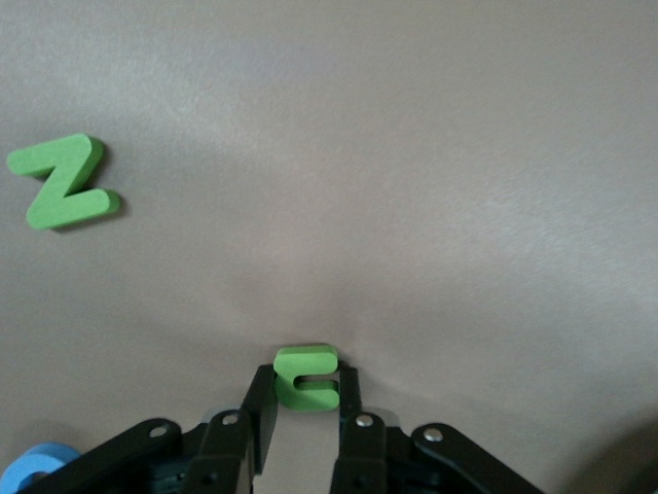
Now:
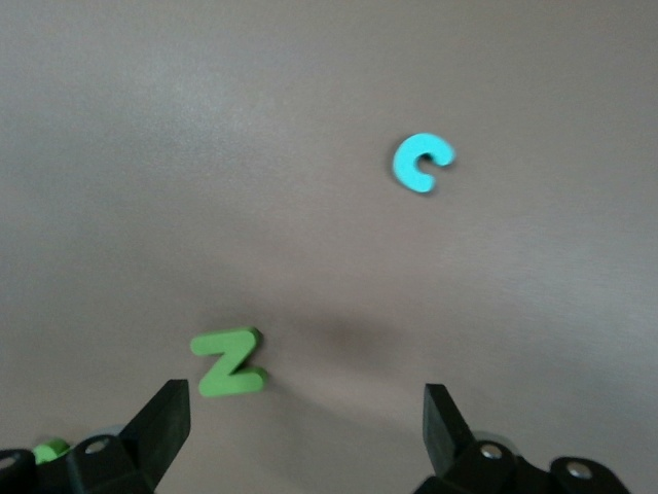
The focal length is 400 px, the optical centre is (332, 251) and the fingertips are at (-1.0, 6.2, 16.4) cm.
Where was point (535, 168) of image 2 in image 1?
out of view
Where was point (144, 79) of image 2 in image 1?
out of view
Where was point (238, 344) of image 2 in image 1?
[71, 152]
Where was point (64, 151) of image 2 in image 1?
out of view
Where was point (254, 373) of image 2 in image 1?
[98, 190]
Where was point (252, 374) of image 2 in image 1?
[96, 191]
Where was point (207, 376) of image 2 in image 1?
[35, 201]
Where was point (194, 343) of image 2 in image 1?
[12, 157]
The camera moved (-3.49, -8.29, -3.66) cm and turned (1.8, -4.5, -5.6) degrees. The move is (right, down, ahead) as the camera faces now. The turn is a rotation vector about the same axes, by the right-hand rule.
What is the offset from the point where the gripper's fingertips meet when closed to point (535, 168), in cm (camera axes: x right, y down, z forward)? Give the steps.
Same point in image 1: out of view, so can't triangulate
Depth by eye ~ 17.9 cm
Right of the camera = (x - centre x) * depth / focal length = (535 - 332) * 17.9 / 400 = 9.1 cm
Down from the camera = (y - centre y) * depth / focal length = (168 - 251) * 17.9 / 400 = -3.7 cm
Offset = (right, down, depth) - fingertips = (9.1, -3.7, 17.9) - (-1.0, 6.2, 16.4) = (10.1, -9.9, 1.5) cm
Between the fingers? no
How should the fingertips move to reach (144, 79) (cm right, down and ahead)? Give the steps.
Same point in image 1: out of view, so can't triangulate
Depth by eye ~ 18.9 cm
Right of the camera = (x - centre x) * depth / focal length = (144 - 332) * 18.9 / 400 = -8.9 cm
Down from the camera = (y - centre y) * depth / focal length = (79 - 251) * 18.9 / 400 = -8.1 cm
Offset = (right, down, depth) - fingertips = (-8.9, -8.1, 18.9) - (-1.0, 6.2, 16.4) = (-7.9, -14.3, 2.5) cm
Between the fingers? no
